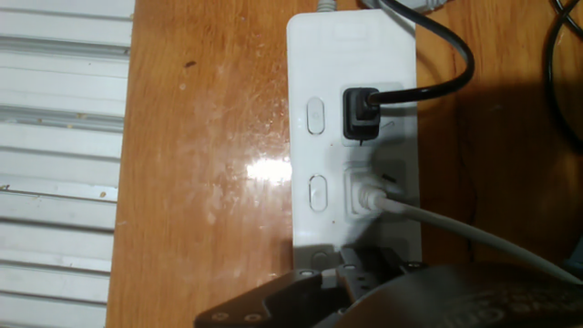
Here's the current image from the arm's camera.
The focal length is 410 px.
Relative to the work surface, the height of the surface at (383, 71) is 2.9cm.
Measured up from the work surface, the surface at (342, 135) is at 3.0cm.
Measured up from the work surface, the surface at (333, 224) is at 4.4cm.
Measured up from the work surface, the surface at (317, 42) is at 3.1cm.
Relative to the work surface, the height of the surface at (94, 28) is 0.0cm.
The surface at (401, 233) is 4.1cm above the work surface.
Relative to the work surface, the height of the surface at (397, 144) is 2.7cm.
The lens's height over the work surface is 24.9cm.
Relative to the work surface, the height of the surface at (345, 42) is 3.0cm.
